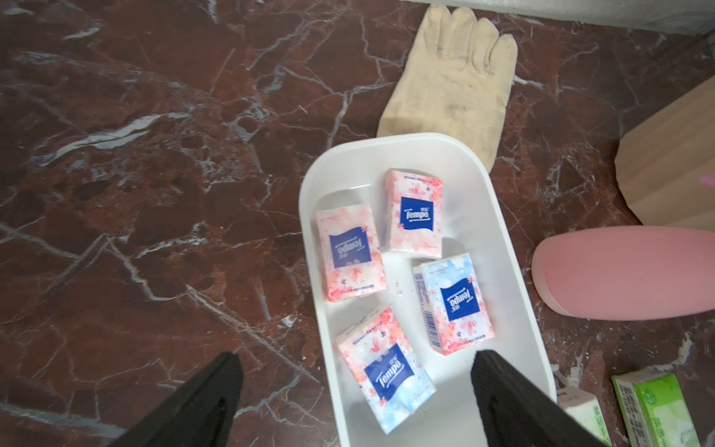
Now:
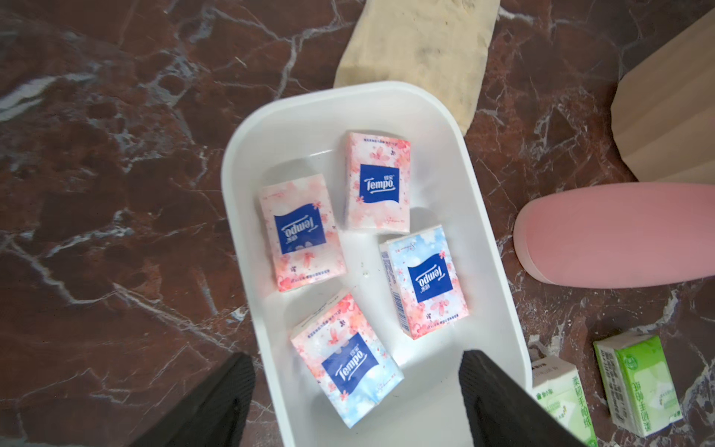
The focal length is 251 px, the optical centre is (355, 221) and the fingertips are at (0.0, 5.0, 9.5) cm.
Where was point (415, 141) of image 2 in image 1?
[446, 180]
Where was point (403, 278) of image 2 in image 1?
[436, 298]
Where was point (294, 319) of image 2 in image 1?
[338, 328]
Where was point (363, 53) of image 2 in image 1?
[402, 107]
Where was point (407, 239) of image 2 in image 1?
[439, 263]
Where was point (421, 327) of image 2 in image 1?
[452, 344]
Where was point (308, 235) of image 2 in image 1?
[357, 253]
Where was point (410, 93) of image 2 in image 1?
[445, 142]
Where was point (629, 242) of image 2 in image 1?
[640, 276]
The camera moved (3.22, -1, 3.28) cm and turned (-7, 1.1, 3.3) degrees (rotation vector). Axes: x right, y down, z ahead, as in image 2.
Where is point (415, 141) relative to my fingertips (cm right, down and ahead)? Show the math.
Same point in image 1: (446, 180)
Lens distortion: small
Without the rotation = (446, 180) rotated by (7, -1.1, -3.3) degrees = (440, 143)
Disparity in x = 440 − 415 = 25 px
Pixels from centre = 440 − 355 = 85 px
Depth = (focal length × move right − pixels from centre × move ahead) ÷ disparity = (251 × 3.22 − 85 × 3.28) ÷ 25 = (808.22 − 278.8) ÷ 25 = 529.42 ÷ 25 = 21.2 cm
Right of the camera ≈ 5.0 cm
Down from the camera ≈ -6.3 cm
Offset = (right, down, depth) − fingertips = (5.0, -6.3, 21.2) − (0.0, 5.0, 9.5) = (5.0, -11.3, 11.7) cm
Would the fingertips close on that exact spot? no
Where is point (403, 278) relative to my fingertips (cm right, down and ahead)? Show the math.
Same point in image 1: (436, 298)
Lens distortion: small
Without the rotation = (436, 298) rotated by (7, -1.1, -3.3) degrees = (432, 261)
Disparity in x = 432 − 403 = 29 px
Pixels from centre = 432 − 355 = 77 px
Depth = (focal length × move right − pixels from centre × move ahead) ÷ disparity = (251 × 3.22 − 77 × 3.28) ÷ 29 = (808.22 − 252.56) ÷ 29 = 555.66 ÷ 29 = 19.2 cm
Right of the camera ≈ 3.6 cm
Down from the camera ≈ 4.1 cm
Offset = (right, down, depth) − fingertips = (3.6, 4.1, 19.2) − (0.0, 5.0, 9.5) = (3.6, -0.9, 9.7) cm
Would the fingertips close on that exact spot? no
